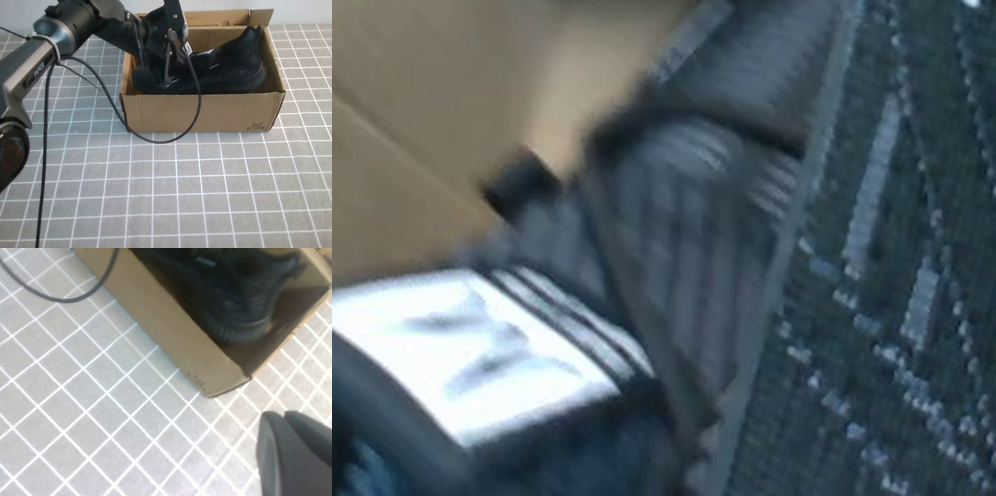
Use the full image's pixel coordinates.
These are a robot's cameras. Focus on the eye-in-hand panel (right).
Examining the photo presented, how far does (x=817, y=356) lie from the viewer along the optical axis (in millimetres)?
134

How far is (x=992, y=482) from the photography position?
0.420 feet

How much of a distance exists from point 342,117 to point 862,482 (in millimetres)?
145

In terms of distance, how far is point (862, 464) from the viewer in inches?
5.23

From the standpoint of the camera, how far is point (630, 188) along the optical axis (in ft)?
0.724

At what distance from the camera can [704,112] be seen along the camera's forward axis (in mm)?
229

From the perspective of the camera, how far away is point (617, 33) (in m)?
0.312

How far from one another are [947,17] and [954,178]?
0.048 feet

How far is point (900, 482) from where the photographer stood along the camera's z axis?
13.2cm

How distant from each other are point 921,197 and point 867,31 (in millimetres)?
16

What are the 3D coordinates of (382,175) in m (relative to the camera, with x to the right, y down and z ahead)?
(-0.050, -0.013, 0.264)

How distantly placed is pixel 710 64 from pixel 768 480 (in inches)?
4.63

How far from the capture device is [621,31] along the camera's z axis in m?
0.312

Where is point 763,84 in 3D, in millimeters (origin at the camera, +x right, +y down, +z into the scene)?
(16, -27, 233)

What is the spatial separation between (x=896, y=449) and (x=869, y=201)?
2.3cm

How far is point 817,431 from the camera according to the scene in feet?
0.440

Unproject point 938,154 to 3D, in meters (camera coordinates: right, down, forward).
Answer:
(0.025, -0.009, 0.130)

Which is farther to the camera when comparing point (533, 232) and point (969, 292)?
point (533, 232)
